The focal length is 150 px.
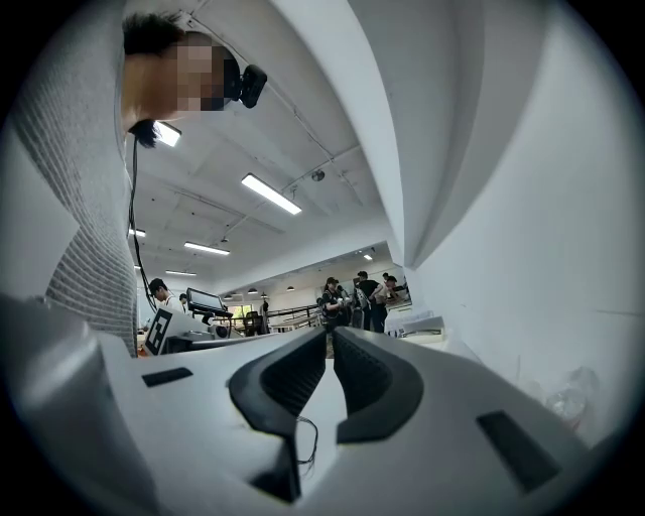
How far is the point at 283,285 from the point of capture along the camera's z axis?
5347mm

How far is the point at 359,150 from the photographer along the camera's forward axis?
1.913 m

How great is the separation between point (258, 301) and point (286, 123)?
486.9 cm

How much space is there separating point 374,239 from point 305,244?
1.709 metres

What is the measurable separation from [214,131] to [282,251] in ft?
10.422

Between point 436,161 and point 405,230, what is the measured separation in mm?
536

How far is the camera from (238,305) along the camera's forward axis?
4.666 metres

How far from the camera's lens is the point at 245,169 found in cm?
198.5

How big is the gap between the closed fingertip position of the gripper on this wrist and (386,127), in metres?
0.405

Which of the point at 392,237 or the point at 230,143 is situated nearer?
the point at 230,143

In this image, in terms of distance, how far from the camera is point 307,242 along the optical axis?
3857mm

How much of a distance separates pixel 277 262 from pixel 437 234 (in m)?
3.976

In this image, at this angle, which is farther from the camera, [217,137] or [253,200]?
[253,200]

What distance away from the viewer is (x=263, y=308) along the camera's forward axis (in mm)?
4151

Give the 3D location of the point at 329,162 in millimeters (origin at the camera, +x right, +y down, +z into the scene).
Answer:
(46, -1369, 2033)

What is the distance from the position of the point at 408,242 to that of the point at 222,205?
3.166m

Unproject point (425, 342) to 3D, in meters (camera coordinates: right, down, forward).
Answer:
(0.325, 0.281, 0.403)

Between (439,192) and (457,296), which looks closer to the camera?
(439,192)

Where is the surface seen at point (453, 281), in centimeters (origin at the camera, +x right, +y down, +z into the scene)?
(68.5, 14.0, 67.4)

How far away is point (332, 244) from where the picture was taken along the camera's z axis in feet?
11.732

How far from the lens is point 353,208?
11.414 ft

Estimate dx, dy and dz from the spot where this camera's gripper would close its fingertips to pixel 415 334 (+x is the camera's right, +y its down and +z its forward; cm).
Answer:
(33.0, 22.9, 35.9)

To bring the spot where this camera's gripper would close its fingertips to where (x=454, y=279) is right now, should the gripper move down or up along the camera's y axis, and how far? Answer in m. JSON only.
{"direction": "down", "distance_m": 0.072}

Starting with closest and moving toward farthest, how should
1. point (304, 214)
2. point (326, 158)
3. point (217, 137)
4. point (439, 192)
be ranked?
point (439, 192), point (217, 137), point (326, 158), point (304, 214)

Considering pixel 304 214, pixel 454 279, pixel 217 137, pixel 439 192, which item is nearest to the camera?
pixel 439 192

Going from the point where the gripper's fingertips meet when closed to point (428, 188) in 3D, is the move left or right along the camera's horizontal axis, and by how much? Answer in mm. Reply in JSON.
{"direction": "right", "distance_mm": 385}

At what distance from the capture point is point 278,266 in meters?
4.128
